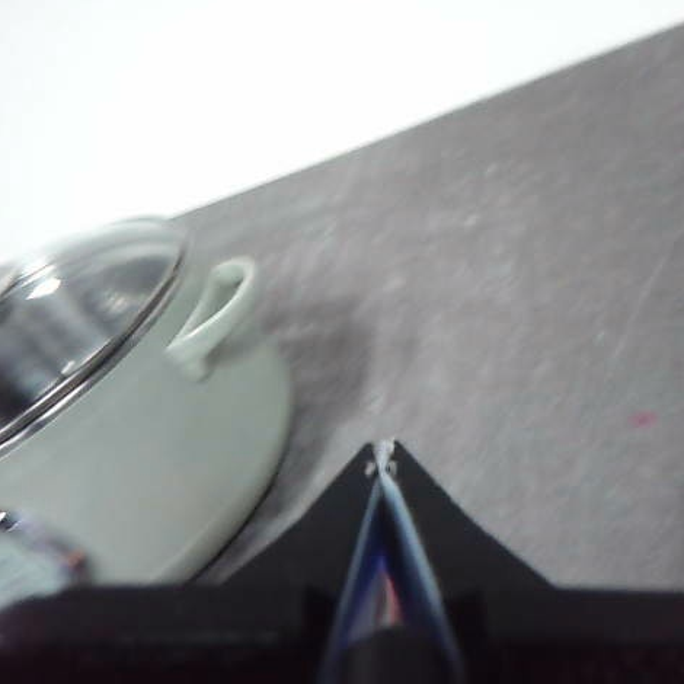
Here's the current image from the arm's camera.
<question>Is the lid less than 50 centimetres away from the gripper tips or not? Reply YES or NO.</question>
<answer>YES.</answer>
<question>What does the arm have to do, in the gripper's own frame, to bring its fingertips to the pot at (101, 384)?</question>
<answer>Left: 12.3 centimetres, down: 5.4 centimetres, forward: 14.7 centimetres.</answer>
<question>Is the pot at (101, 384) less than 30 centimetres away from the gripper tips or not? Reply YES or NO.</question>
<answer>YES.</answer>
